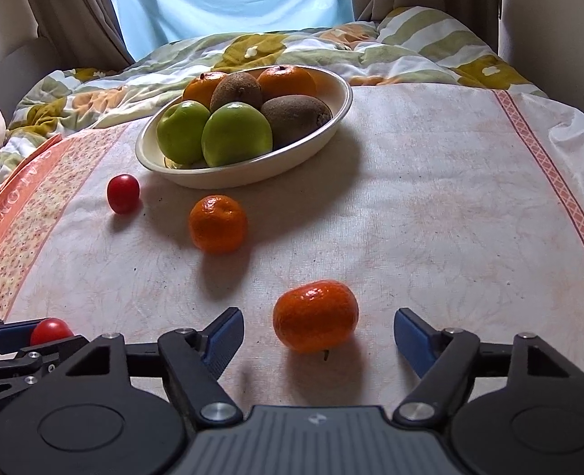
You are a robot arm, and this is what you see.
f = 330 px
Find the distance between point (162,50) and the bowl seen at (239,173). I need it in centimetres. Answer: 136.5 cm
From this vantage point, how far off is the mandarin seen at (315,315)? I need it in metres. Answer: 0.143 m
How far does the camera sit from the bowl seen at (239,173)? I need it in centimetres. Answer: 22.9 cm
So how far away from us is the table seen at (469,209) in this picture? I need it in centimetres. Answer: 20.6 cm
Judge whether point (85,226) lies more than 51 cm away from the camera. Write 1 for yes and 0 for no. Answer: 0
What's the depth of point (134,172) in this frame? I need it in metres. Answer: 0.315 m
